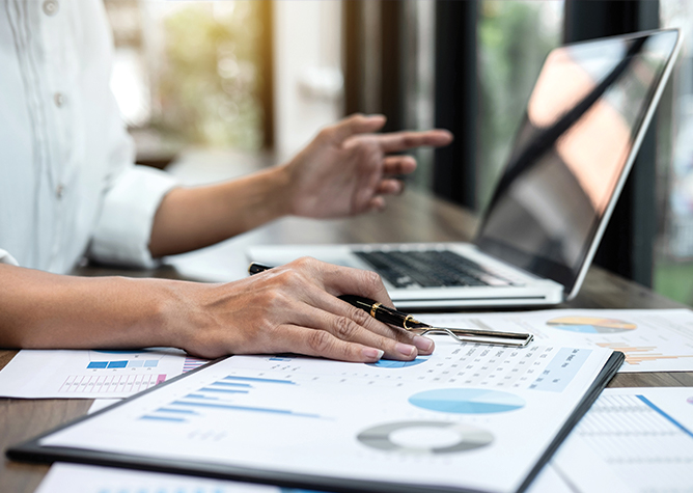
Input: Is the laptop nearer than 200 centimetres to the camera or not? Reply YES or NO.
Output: YES
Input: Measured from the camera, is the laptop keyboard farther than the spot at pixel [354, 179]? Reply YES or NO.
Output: NO
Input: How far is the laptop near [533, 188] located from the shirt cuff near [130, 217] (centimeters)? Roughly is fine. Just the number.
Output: 40
